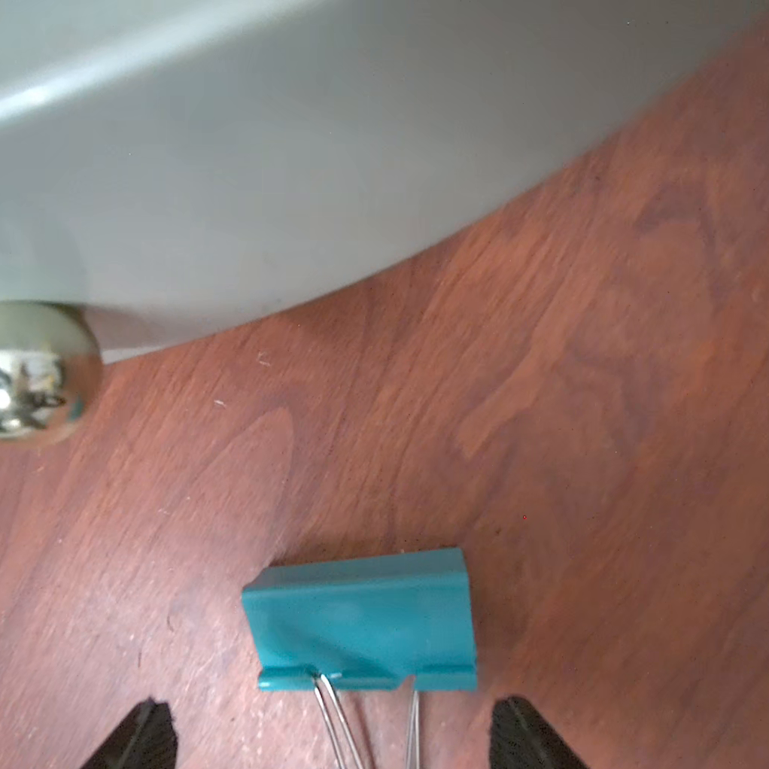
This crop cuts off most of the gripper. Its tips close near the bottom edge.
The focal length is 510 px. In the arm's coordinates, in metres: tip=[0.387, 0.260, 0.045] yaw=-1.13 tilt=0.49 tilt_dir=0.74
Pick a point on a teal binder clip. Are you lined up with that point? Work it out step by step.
Teal binder clip: at (370, 622)
Going straight down, the gripper lands at: (355, 681)
Error right in the image ≈ 0.003 m
Error up in the image ≈ 0.014 m
Image right, in the arm's axes = (cos(yaw), sin(yaw)) = (cos(-1.13), sin(-1.13)) = (0.427, -0.904)
Image up, in the arm's axes = (-sin(yaw), cos(yaw)) = (0.904, 0.427)
Move = error right × image right + error up × image up = 0.003 × (0.427, -0.904) + 0.014 × (0.904, 0.427) = (0.014, 0.003) m
Target = tip + move = (0.387, 0.260) + (0.014, 0.003) = (0.401, 0.263) m
Distance to move = √(0.014² + 0.003²) = 0.014 m
Lined up (within 0.02 m)? 0.014 < 0.02, so yes
